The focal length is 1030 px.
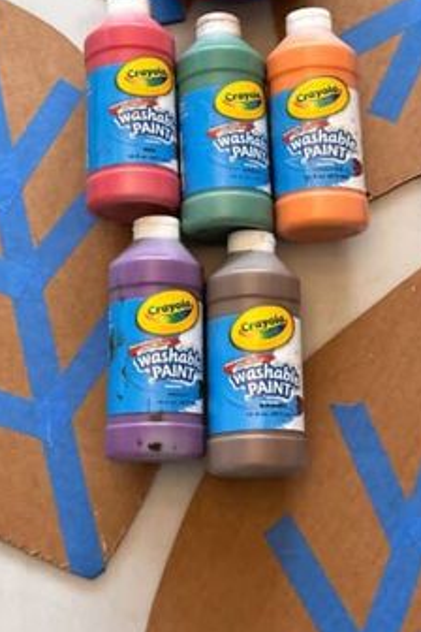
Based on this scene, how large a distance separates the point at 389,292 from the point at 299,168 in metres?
0.12

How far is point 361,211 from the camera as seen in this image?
2.39ft

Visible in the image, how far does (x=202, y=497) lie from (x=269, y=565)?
7 centimetres

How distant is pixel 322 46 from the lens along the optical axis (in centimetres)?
73

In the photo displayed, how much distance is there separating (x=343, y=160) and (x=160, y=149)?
13cm

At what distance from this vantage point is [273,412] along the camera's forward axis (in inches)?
26.7

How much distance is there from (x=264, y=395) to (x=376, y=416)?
0.35 feet

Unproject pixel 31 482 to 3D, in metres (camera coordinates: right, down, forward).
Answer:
(-0.13, 0.12, 0.74)

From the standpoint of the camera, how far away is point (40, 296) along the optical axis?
762mm

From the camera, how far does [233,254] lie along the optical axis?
719mm

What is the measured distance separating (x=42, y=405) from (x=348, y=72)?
1.07 ft

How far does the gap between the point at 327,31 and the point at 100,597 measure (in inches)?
17.1

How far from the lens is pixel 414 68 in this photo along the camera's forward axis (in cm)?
79

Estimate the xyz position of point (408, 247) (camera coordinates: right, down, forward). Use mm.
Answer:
(149, -52, 768)

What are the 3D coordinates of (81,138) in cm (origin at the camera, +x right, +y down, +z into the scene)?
(-10, -14, 79)

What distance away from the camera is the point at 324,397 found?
2.44 feet

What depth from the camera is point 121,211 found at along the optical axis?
2.43 ft

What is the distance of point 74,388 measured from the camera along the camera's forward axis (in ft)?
2.46
